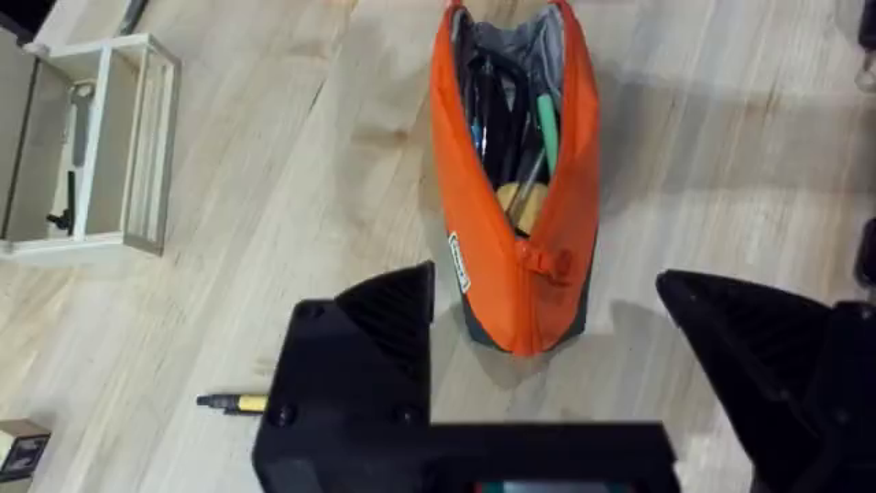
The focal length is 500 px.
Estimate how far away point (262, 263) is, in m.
0.392
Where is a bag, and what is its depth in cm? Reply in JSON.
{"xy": [522, 266], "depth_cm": 26.0}
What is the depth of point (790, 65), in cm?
36.2
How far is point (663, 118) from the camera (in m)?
0.367
